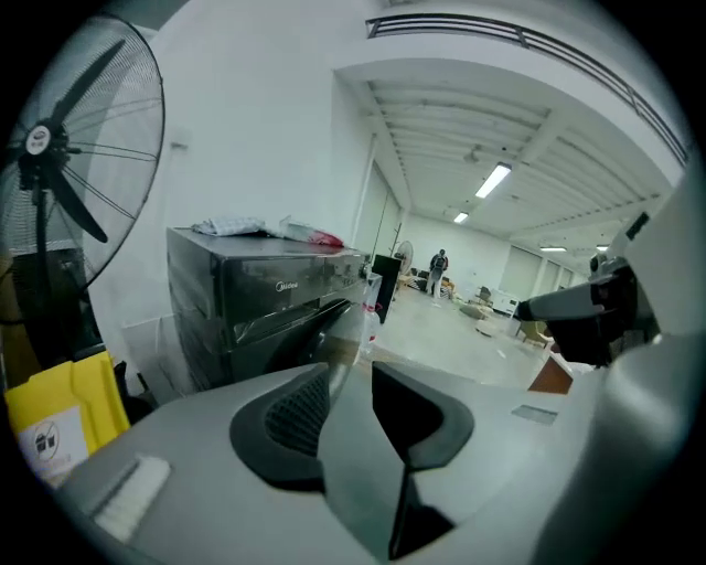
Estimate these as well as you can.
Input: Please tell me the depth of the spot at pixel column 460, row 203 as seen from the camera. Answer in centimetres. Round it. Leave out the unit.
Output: 354
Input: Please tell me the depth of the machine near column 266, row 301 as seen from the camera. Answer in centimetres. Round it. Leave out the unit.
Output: 24
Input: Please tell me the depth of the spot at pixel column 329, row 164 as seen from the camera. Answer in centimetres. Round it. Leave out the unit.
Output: 129
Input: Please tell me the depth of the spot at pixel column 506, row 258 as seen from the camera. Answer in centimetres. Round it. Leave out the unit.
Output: 429
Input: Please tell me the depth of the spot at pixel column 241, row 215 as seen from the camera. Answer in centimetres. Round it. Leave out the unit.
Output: 79
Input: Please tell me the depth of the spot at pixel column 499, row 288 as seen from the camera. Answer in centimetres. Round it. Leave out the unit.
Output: 446
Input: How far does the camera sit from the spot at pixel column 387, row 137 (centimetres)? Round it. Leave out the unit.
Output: 192
